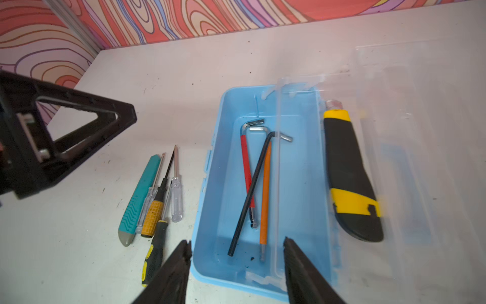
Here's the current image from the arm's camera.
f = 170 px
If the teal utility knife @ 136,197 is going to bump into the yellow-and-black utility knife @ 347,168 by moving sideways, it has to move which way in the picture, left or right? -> right
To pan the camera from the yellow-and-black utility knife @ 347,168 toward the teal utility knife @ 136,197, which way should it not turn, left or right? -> right
